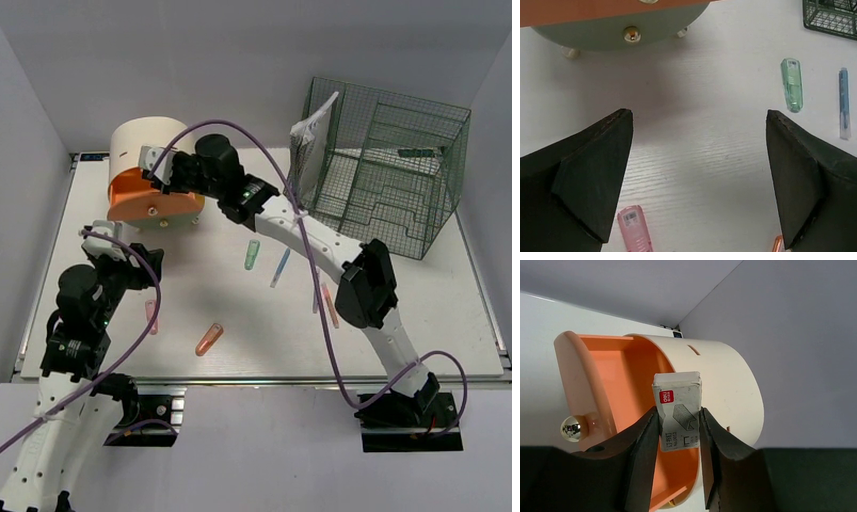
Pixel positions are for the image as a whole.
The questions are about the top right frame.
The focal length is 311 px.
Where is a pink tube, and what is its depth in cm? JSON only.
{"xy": [634, 236], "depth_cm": 32.3}
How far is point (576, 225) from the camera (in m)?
0.089
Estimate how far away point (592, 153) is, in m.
0.100
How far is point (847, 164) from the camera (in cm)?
8.0
